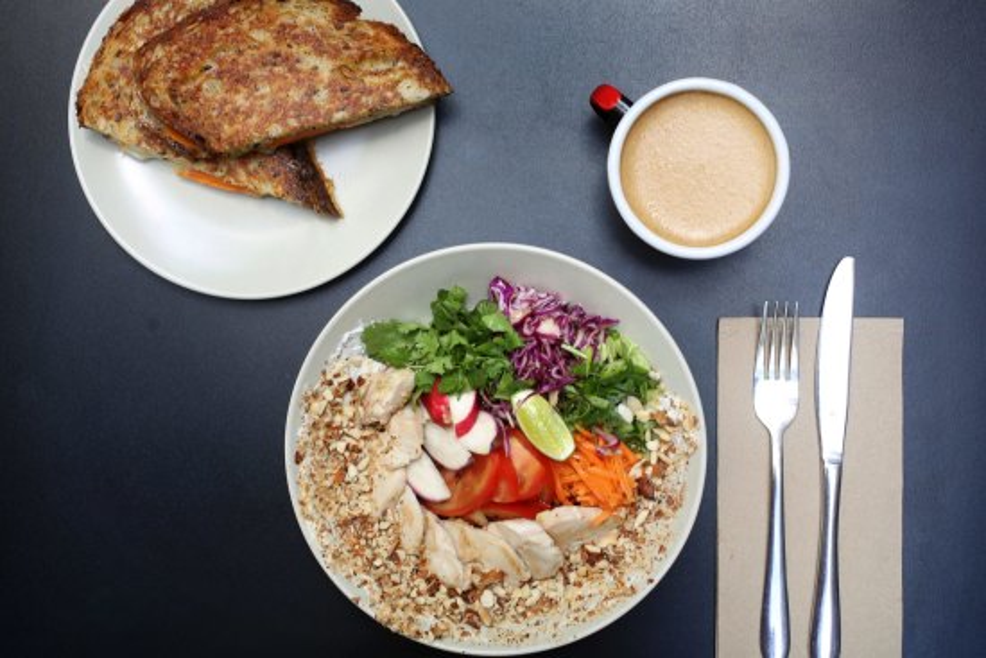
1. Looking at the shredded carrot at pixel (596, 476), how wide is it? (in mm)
Probably around 44 millimeters.
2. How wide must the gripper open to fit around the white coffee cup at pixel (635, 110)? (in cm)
9.3 centimeters
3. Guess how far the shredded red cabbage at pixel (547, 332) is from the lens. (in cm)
70.7 centimeters from the camera.
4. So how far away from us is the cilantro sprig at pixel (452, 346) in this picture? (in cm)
Depth: 70.7 centimeters.
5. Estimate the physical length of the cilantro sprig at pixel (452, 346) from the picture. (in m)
around 0.084 meters
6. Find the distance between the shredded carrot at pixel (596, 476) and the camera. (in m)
The camera is 0.702 meters from the shredded carrot at pixel (596, 476).
